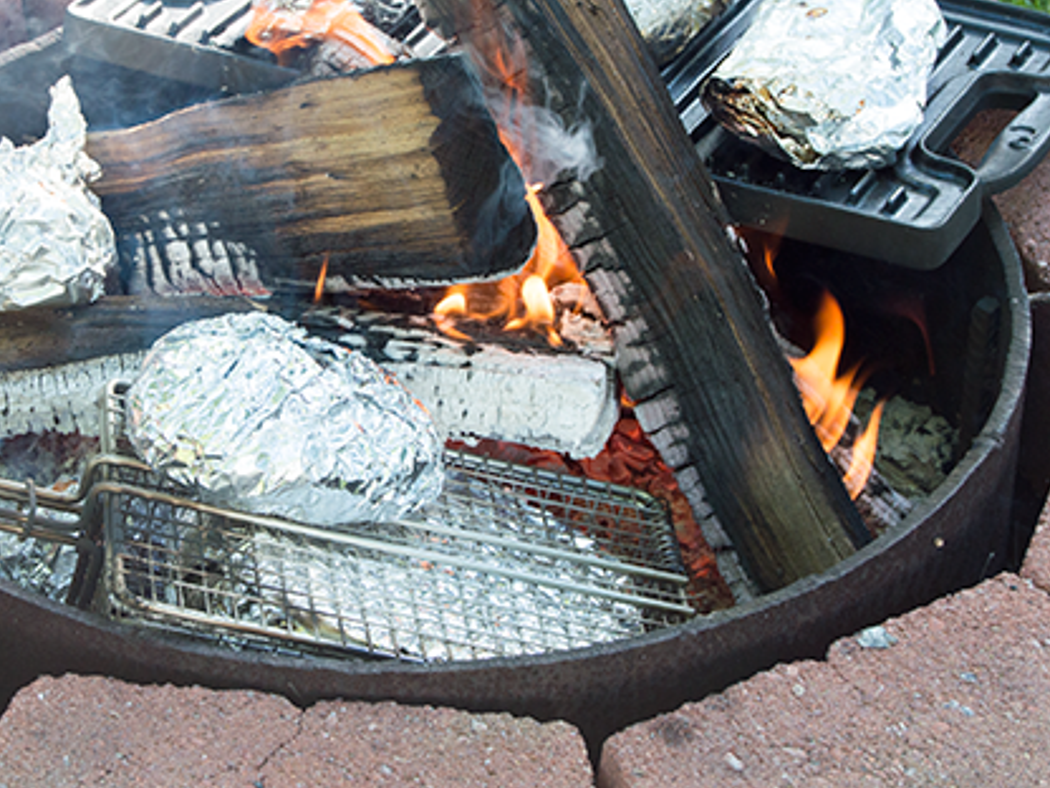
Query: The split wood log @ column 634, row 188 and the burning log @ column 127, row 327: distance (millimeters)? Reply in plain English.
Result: Roughly 245 millimeters.
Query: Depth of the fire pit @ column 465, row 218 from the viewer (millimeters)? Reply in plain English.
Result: Close to 809 millimeters.
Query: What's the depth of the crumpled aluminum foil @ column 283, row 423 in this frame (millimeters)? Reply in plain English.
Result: 747 millimeters or so.
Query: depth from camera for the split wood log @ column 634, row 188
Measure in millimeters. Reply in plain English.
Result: Maybe 765 millimeters.
